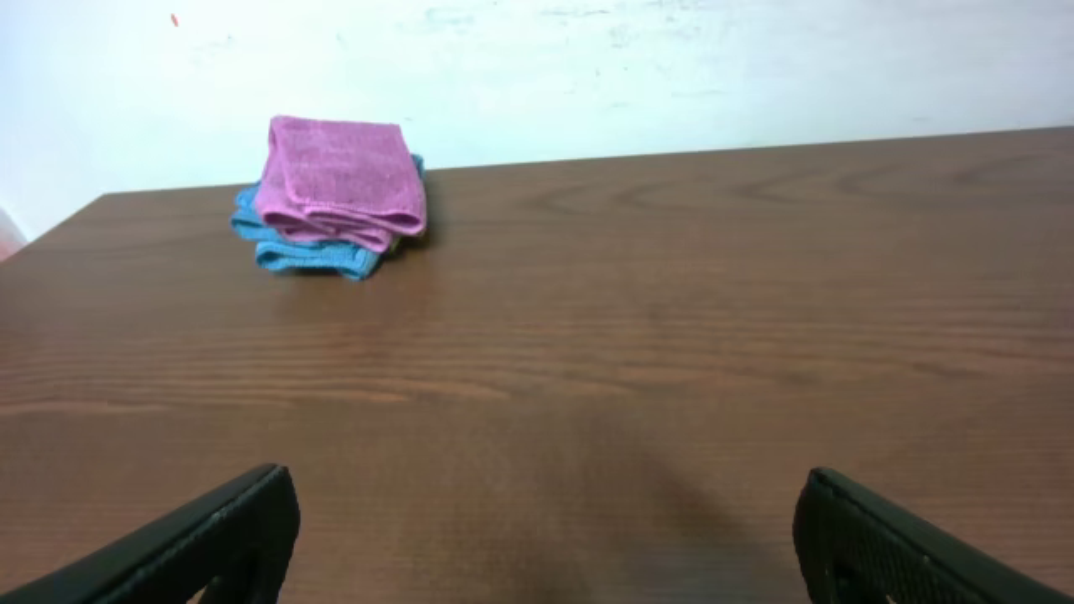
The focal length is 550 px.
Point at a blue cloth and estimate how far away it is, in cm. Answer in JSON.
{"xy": [281, 254], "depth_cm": 43.5}
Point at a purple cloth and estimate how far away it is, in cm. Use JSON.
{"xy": [341, 192], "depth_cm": 41.8}
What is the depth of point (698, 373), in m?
0.332
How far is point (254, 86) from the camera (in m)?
0.606
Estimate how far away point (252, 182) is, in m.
0.669
